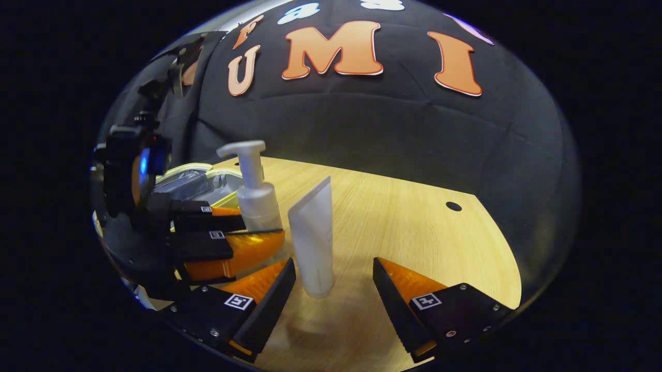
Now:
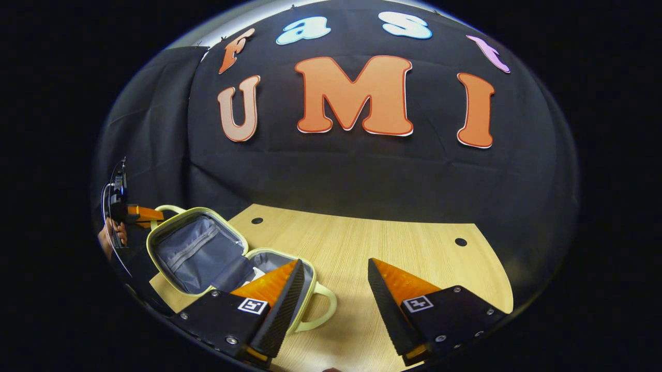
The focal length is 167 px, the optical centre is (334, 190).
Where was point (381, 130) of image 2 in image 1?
[351, 71]
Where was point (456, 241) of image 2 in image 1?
[447, 204]
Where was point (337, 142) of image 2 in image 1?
[314, 84]
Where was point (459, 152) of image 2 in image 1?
[441, 94]
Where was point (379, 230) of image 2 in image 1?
[352, 177]
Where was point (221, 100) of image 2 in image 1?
[230, 66]
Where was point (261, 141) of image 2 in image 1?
[254, 92]
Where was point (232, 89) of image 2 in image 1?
[240, 57]
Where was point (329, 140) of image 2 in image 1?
[307, 83]
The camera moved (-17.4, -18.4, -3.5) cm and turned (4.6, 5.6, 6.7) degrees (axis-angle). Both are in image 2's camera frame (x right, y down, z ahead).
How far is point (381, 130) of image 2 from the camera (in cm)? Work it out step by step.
Same point in image 1: (351, 71)
Lens distortion: too large to triangulate
Depth by eye ~ 46.2 cm
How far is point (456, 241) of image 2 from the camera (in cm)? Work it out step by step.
Same point in image 1: (447, 204)
Lens distortion: too large to triangulate
Depth by eye ~ 49.5 cm
